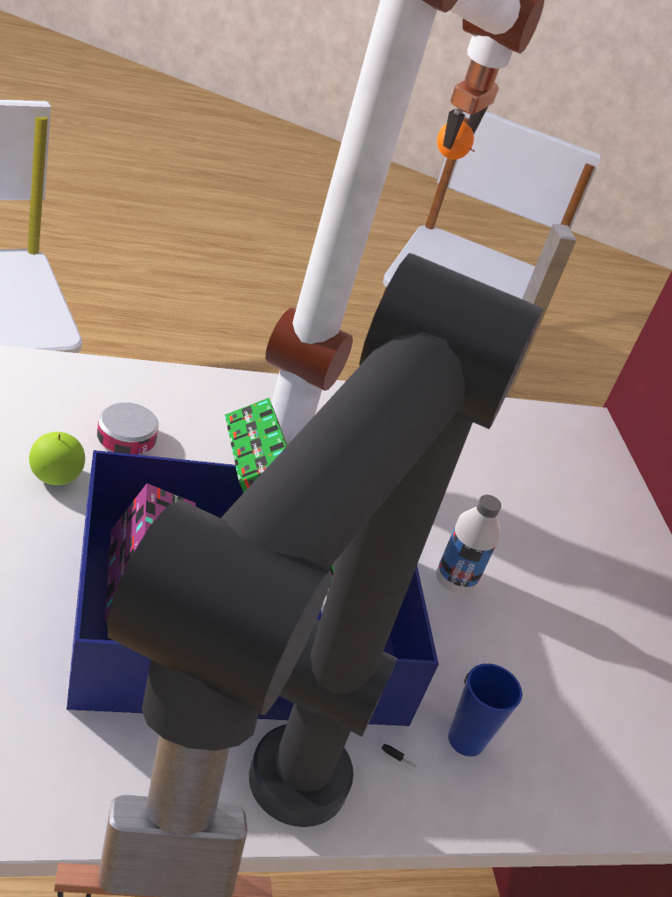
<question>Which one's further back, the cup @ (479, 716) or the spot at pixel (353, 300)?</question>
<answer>The spot at pixel (353, 300).</answer>
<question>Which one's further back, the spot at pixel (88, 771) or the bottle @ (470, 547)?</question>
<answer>The bottle @ (470, 547).</answer>
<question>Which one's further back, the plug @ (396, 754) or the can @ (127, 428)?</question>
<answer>The can.</answer>
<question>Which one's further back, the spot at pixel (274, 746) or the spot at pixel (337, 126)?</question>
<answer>The spot at pixel (337, 126).</answer>
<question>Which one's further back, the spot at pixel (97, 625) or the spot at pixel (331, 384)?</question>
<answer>The spot at pixel (331, 384).</answer>
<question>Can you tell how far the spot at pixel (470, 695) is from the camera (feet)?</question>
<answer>3.9 ft.</answer>
